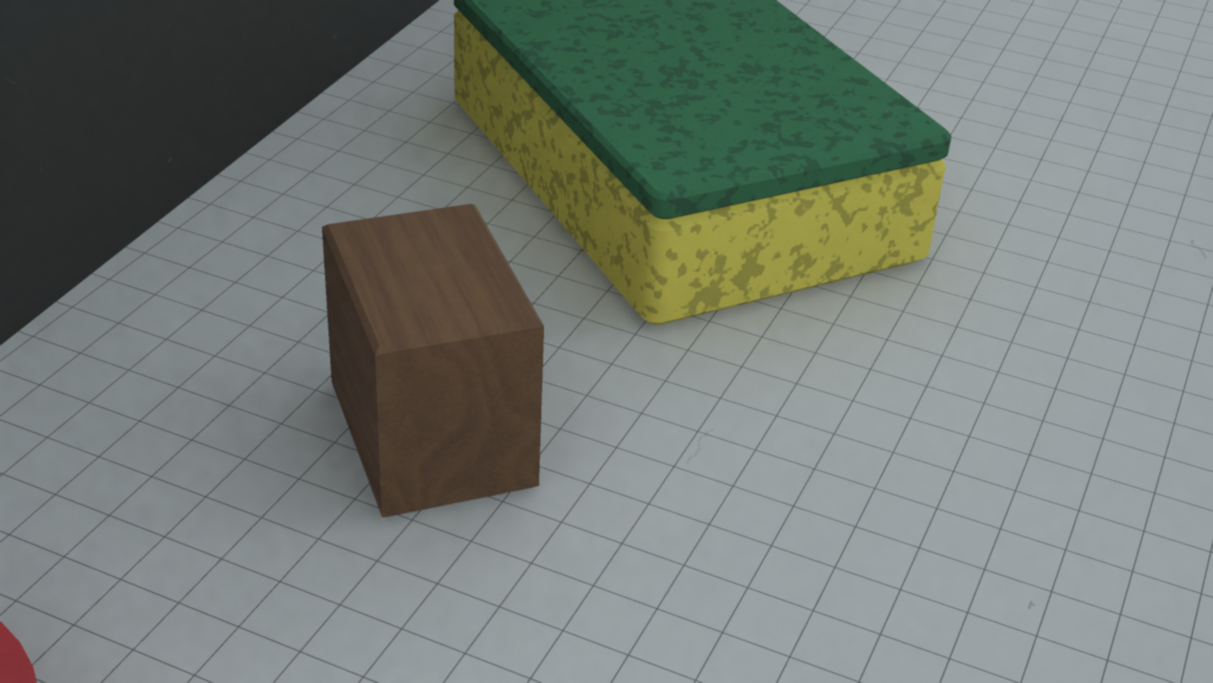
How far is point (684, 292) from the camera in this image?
332 millimetres

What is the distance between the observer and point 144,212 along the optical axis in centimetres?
35.4

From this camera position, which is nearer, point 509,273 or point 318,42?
point 509,273

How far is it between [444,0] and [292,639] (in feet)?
0.819

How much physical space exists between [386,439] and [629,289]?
0.267 feet

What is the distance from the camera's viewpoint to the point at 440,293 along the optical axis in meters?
0.276

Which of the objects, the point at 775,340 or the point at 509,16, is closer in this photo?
the point at 775,340

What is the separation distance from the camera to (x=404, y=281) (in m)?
0.279

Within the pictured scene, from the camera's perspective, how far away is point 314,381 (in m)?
0.316

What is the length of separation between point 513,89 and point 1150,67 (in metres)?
0.190

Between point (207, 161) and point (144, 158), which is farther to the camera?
point (207, 161)

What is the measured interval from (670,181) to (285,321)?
0.084m

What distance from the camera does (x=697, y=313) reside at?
0.338m

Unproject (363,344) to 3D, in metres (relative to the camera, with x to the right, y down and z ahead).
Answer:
(-0.041, 0.001, 0.272)

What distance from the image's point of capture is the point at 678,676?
25.8 cm

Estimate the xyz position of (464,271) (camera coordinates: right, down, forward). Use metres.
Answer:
(-0.025, -0.012, 0.282)

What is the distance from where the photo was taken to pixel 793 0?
1.560 feet
